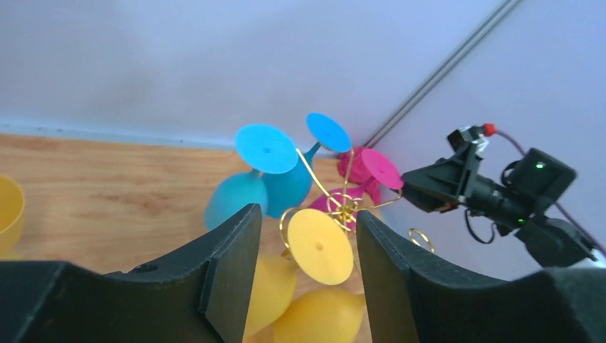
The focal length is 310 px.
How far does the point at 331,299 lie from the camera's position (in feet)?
1.14

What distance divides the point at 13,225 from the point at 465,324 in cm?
43.4

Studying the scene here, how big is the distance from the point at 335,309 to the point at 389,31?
0.64 m

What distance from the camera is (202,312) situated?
0.07 metres

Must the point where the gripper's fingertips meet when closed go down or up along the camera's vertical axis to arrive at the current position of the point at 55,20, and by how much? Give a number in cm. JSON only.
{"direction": "up", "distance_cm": 24.3}

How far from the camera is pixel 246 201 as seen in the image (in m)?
0.38

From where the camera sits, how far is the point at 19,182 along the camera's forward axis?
1.585 ft

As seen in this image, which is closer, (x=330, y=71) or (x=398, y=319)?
(x=398, y=319)

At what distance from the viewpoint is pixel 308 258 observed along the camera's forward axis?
26.5 cm

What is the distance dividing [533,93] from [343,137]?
59.7 cm

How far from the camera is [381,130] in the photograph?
1.05 metres

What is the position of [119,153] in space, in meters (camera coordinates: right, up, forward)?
(-0.376, 0.041, 0.610)

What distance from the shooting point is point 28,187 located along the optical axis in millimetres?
486

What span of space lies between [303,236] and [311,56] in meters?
0.52

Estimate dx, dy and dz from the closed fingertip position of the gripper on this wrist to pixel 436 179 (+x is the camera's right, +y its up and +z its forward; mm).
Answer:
(189, 11, 302)

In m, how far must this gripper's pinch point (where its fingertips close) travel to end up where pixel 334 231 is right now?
0.16

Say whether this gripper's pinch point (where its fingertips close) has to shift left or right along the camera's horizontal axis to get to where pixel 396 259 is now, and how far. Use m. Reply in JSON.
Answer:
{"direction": "right", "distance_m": 0.025}

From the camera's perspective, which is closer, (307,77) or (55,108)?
(55,108)

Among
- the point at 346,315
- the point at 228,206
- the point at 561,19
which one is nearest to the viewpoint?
the point at 346,315

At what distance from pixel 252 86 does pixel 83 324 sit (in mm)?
696

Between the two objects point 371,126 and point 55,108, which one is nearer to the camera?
point 55,108

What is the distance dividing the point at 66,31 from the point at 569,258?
791 mm

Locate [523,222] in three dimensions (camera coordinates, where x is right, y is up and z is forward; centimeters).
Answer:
(31.6, -7.0, 44.8)

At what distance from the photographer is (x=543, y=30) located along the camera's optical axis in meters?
0.72

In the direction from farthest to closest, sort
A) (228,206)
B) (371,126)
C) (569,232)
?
(371,126) → (569,232) → (228,206)

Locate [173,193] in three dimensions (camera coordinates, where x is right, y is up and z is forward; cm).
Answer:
(-27.5, -3.8, 62.6)

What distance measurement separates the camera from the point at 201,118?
2.330 feet
